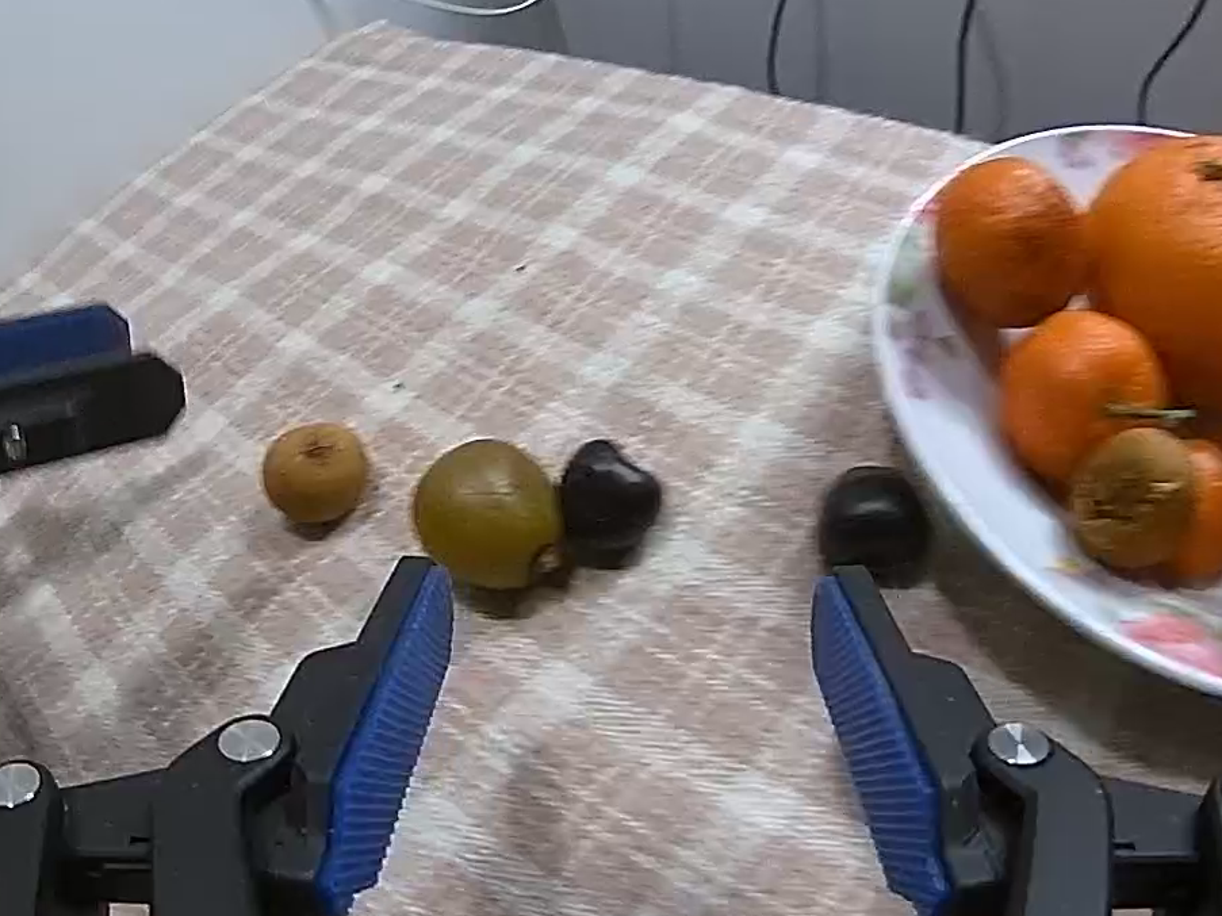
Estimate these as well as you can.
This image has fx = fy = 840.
The larger greenish-brown fruit seen at (483, 501) measures 31 millimeters across.
A straight line from the larger greenish-brown fruit seen at (483, 501) to the small brown fruit seen at (311, 464) would be 53 millimeters long.
The scene depth at the small brown fruit seen at (311, 464) is 193 millimeters.
